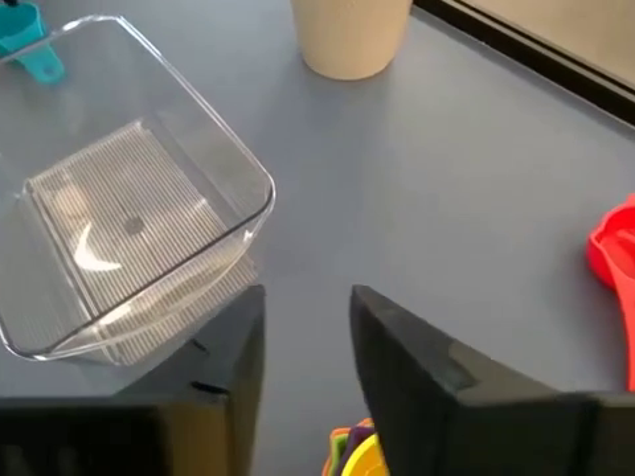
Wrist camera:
Query: Given the surface at 483,261 and the surface at 535,23, return the one farther from the camera.
Result: the surface at 535,23
Query: What depth does the camera see the surface at 324,243 at?
Result: 34.6 centimeters
Query: Where along the depth axis is the surface at 479,269, counting from the camera?
Result: 33.6 centimeters
